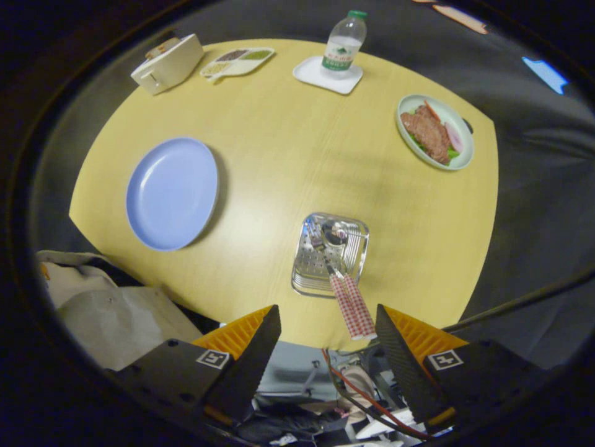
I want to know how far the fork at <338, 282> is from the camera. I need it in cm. 23.6cm
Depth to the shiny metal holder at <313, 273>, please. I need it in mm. 306mm
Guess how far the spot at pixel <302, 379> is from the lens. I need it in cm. 95.3cm
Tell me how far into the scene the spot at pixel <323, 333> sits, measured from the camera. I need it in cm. 31.9cm
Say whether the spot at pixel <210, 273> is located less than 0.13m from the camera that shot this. no
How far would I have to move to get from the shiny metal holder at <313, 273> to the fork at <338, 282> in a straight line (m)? 0.075m
